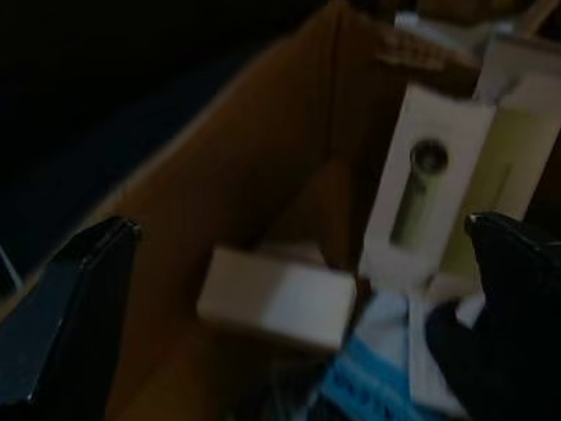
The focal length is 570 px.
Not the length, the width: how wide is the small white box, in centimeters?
I'd estimate 4.7 centimeters.

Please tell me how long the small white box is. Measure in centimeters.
9.4 centimeters end to end.

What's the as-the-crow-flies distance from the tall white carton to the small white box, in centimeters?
13.3 centimeters

